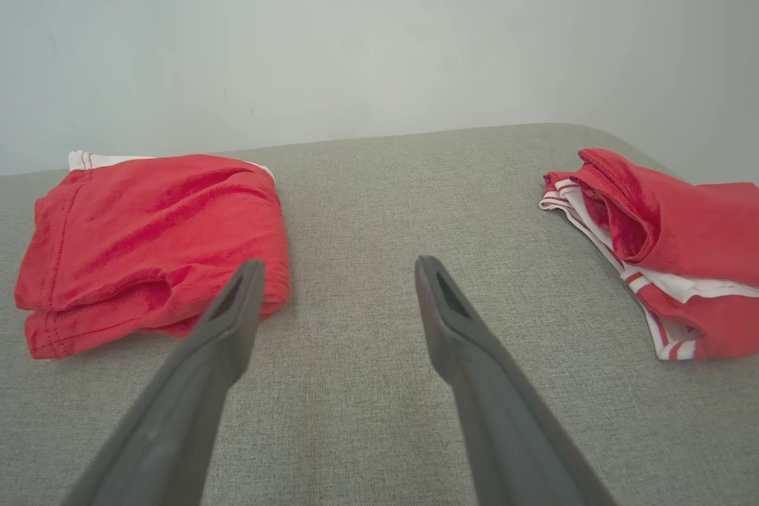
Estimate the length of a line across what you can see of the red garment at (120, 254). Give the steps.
True span: about 15.7 cm
Edge pixels: (20, 272), (283, 226)
Span in the image = sqrt((283 - 20)^2 + (272 - 226)^2) = 267 px
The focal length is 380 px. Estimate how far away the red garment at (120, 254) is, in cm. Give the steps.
Depth = focal length * true span / span in the image = 380 * 15.7 / 267 = 22.3 cm
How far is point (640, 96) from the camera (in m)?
0.60
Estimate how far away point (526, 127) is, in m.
0.48
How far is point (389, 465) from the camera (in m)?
0.17
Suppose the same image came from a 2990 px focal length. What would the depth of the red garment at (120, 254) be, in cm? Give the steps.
Depth = focal length * true span / span in the image = 2990 * 15.7 / 267 = 175.8 cm
